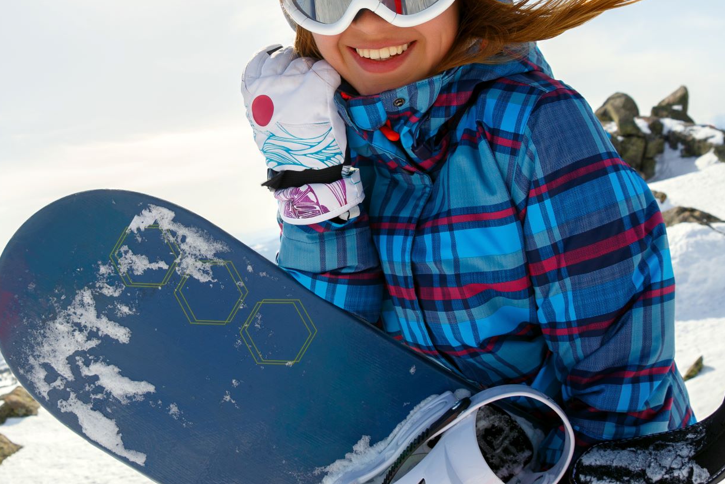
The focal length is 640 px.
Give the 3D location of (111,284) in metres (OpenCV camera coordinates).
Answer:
(-0.78, 0.13, 1.91)

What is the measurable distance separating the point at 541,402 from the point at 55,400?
1382 mm

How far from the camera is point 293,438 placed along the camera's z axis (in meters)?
1.83

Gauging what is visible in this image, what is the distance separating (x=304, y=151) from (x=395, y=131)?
0.22 metres

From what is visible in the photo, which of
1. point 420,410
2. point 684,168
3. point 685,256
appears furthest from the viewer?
point 684,168

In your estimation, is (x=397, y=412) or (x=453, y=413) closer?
(x=453, y=413)

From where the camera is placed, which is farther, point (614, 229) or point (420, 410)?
point (420, 410)

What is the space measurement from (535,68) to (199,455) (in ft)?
4.49

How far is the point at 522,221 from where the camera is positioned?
4.52 feet

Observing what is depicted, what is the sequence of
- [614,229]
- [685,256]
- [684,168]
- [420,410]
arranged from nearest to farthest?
[614,229] < [420,410] < [685,256] < [684,168]

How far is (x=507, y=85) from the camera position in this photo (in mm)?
1413

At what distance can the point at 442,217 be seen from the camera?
1.46 m

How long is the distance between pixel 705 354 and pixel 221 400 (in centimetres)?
582

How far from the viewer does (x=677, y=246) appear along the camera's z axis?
8305 mm

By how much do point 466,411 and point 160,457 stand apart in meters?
0.99

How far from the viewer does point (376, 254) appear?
5.71 ft

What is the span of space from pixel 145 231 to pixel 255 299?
0.41 metres

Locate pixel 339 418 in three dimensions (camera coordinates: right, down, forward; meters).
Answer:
(-0.07, 0.47, 1.81)

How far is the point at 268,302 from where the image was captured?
1.84 meters

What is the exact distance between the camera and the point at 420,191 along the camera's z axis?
1544mm

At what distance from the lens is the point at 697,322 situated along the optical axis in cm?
743

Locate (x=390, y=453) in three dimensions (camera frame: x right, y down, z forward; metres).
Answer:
(0.05, 0.49, 1.61)

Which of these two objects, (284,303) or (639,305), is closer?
(639,305)
